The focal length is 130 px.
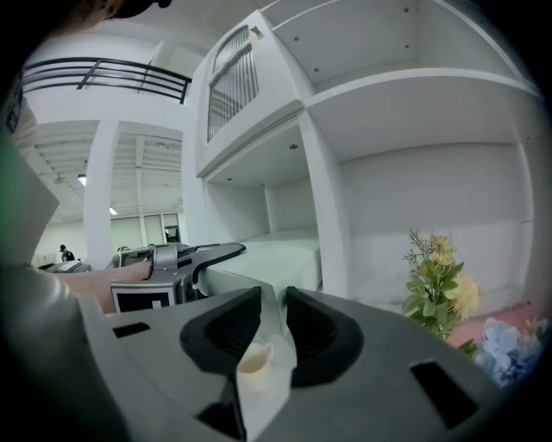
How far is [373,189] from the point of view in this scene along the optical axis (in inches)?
11.24

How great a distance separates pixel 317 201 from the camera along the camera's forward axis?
0.464 ft

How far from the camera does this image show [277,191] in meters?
0.43

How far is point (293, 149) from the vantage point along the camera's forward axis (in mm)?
212

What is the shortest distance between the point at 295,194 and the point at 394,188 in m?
0.28

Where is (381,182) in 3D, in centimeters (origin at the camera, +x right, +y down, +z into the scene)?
(27.0, -10.1, 27.1)

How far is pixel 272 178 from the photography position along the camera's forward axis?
0.35 m

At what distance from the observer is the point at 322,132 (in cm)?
17.9

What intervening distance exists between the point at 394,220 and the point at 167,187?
398.6 cm

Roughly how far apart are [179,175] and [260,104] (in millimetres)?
3177

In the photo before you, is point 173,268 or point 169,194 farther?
point 169,194

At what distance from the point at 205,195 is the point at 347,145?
34.2 cm

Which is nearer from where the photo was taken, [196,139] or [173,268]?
[173,268]

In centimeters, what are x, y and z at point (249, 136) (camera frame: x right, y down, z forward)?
(-4.2, -13.6, 18.4)

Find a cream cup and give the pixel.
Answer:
[253,357]

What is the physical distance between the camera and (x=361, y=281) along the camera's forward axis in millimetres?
323

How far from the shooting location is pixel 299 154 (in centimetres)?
23.4

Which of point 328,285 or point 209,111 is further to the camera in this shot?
point 209,111
